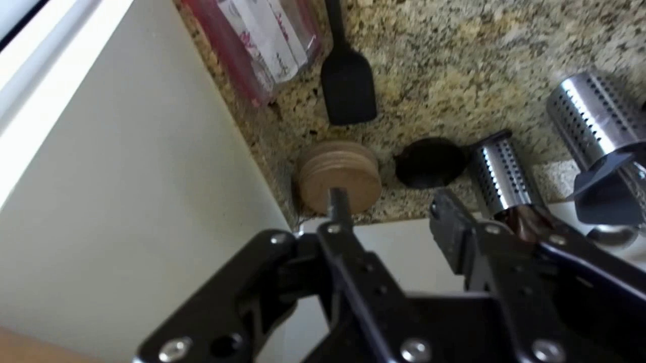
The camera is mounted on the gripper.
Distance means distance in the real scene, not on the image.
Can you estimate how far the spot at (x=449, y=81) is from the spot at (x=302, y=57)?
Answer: 293 millimeters
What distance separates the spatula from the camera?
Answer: 685 millimeters
